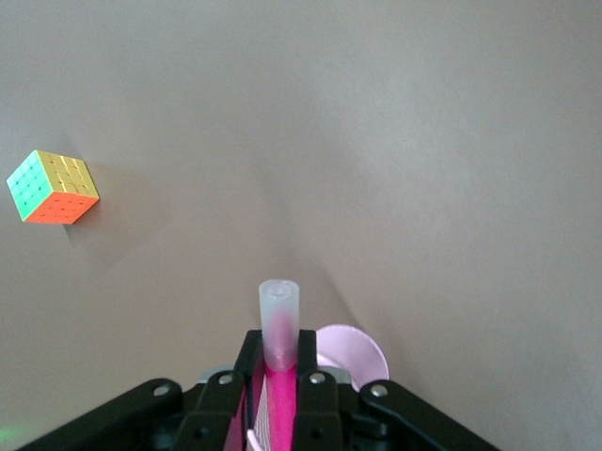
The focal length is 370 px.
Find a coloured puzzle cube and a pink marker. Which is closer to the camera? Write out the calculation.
Coloured puzzle cube: at (53, 192), depth ≈ 39.2 cm
Pink marker: at (278, 295), depth ≈ 13.6 cm
Depths: 13.6 < 39.2
Closer to the camera: pink marker
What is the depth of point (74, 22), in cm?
47.1
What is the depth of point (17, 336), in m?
0.49
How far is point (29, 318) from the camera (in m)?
0.48
